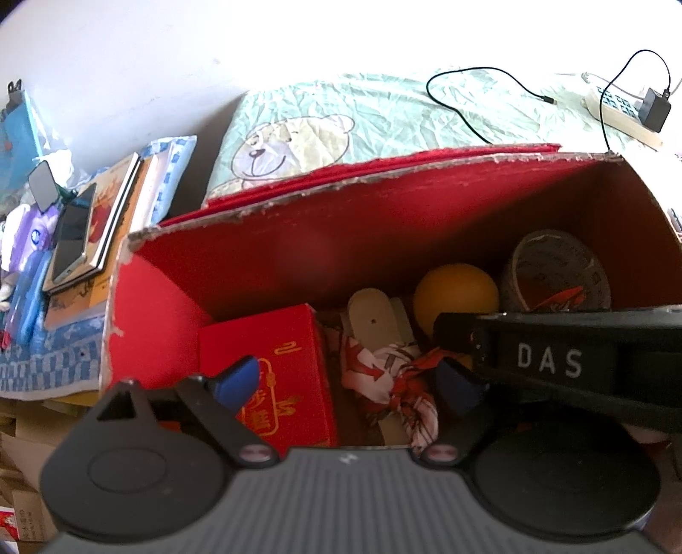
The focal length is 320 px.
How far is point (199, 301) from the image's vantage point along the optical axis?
199 mm

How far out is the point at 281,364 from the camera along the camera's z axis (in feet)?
0.600

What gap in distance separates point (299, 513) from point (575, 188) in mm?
212

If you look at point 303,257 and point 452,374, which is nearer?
point 452,374

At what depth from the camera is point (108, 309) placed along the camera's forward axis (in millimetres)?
112

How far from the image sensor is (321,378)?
0.180m

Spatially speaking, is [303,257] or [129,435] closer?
[129,435]

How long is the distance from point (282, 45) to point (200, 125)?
0.218 m

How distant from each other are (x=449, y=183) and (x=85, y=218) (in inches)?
17.72

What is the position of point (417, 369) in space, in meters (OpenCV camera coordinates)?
(0.039, 0.051, 0.182)

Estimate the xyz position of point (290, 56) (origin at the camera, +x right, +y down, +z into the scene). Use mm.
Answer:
(-99, -367, 410)

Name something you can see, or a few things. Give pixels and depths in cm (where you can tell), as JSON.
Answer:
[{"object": "mint-green bear-print bed sheet", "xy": [341, 115], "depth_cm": 37.9}, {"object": "red-and-white patterned fabric scarf", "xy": [392, 375], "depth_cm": 18.4}, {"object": "black cable", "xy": [460, 113]}, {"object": "red cardboard box", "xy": [299, 252], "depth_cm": 17.2}, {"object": "orange ball", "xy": [456, 294], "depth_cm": 18.3}]

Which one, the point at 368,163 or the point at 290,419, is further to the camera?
the point at 290,419

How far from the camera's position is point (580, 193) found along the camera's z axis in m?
0.161

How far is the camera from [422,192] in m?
0.148

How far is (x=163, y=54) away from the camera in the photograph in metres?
0.352

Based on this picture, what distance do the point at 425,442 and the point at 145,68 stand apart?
0.634m

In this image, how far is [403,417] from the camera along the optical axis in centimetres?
16.5
